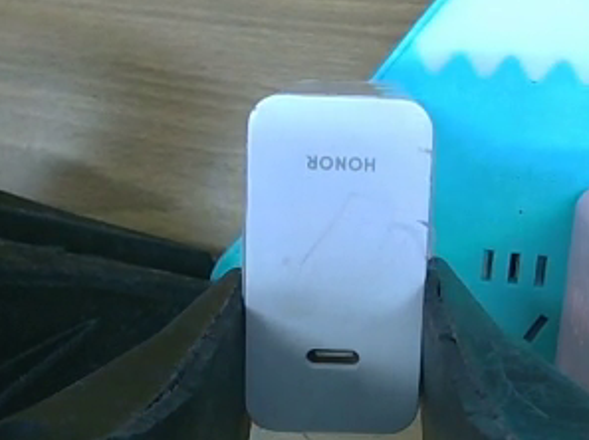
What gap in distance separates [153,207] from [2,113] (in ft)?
0.188

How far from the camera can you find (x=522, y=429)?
73 millimetres

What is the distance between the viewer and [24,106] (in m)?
0.248

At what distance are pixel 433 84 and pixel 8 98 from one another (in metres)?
0.141

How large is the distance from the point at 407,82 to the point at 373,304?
6.9cm

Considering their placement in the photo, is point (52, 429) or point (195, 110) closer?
point (52, 429)

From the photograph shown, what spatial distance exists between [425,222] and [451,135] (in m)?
0.055

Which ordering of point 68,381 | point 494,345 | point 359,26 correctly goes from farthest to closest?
point 359,26
point 68,381
point 494,345

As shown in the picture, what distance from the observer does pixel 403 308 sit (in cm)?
12.4

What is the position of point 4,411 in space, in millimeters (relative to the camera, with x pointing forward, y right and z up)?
(165, -58, -38)

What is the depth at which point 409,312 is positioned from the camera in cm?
12.5

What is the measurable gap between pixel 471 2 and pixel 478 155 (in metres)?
0.035

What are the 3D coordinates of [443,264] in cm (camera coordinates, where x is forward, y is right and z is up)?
(13.9, 2.7, -0.8)

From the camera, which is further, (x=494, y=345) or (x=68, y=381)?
(x=68, y=381)

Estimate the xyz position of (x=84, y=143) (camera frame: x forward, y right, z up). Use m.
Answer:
(0.243, -0.063, 0.023)

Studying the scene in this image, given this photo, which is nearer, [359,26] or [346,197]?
[346,197]

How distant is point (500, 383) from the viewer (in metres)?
0.087

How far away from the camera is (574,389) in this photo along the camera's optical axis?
85 millimetres

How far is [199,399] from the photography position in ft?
0.329

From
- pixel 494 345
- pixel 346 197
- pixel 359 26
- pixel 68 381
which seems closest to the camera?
pixel 494 345

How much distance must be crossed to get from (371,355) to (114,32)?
157 mm

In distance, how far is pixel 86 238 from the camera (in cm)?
19.2

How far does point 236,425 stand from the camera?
0.127 metres
